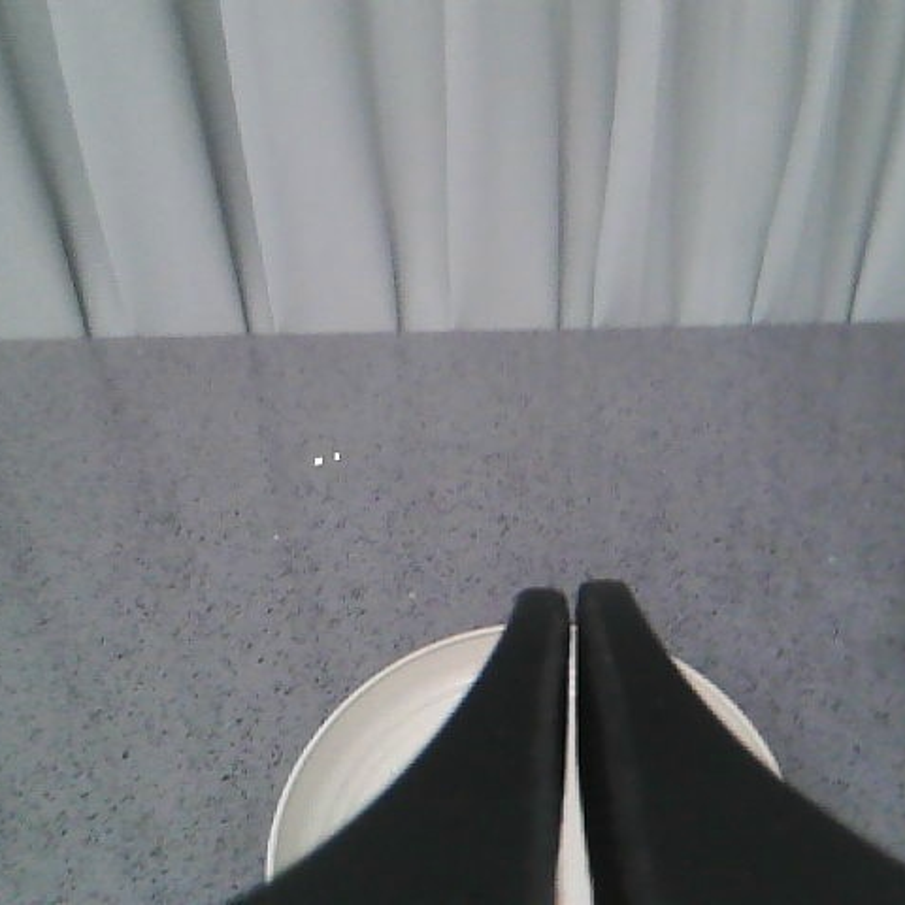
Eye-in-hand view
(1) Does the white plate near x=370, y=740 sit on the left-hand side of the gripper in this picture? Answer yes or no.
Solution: Yes
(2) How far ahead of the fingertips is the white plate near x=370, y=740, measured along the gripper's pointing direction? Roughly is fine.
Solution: About 22cm, forward only.
